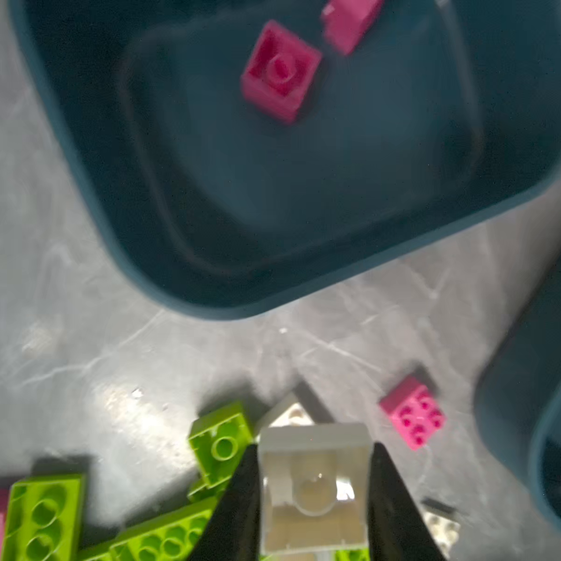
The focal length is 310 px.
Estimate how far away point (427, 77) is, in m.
0.210
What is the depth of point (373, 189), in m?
0.207
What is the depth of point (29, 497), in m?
0.167
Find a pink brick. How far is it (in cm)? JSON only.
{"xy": [409, 406], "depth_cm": 20.9}
